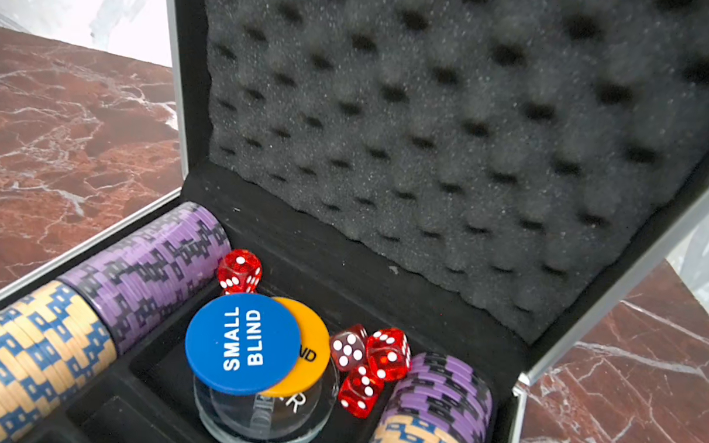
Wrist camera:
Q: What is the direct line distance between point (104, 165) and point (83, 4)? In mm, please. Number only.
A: 244
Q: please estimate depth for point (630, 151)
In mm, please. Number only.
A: 132
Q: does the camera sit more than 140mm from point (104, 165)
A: Yep.
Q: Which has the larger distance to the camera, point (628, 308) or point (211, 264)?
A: point (628, 308)
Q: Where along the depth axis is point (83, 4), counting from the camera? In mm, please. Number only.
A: 411
